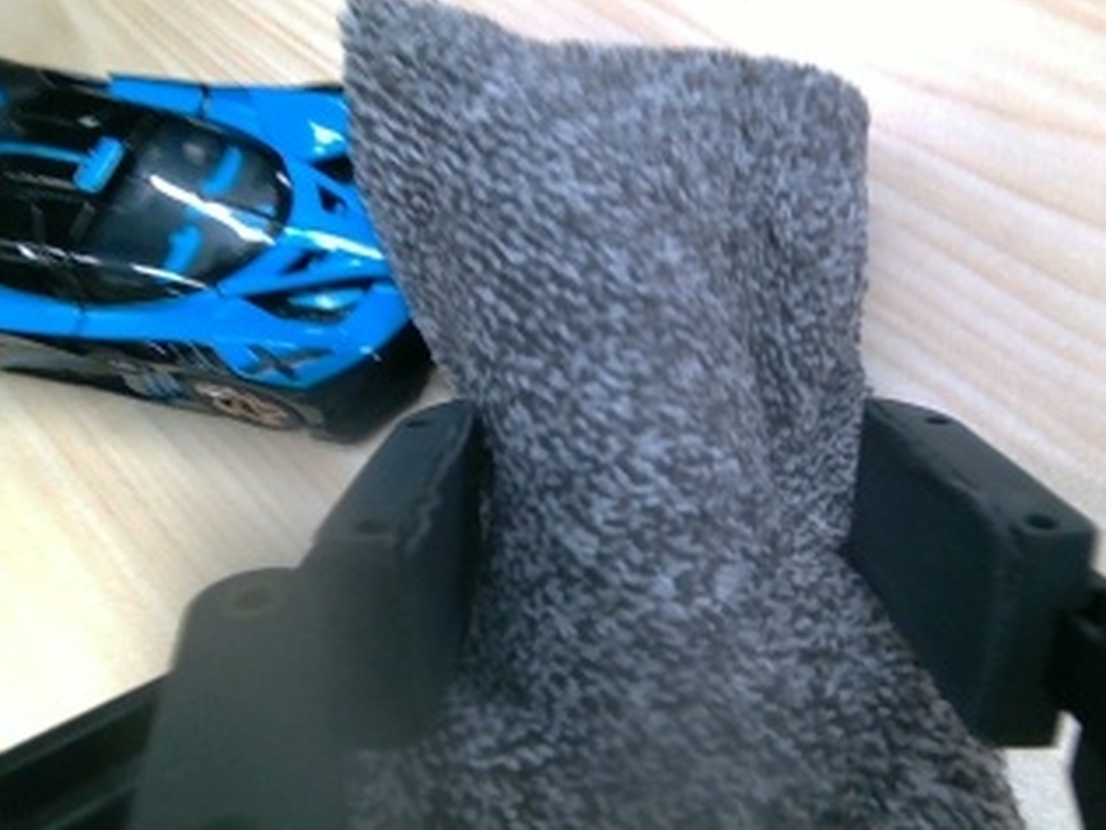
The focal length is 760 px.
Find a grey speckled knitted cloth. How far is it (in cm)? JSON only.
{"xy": [614, 190], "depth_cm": 9.6}
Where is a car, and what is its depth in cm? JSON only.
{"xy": [120, 243], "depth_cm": 13.4}
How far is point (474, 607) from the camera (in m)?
0.092
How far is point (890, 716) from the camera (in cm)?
8.5
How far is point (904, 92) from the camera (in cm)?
16.2
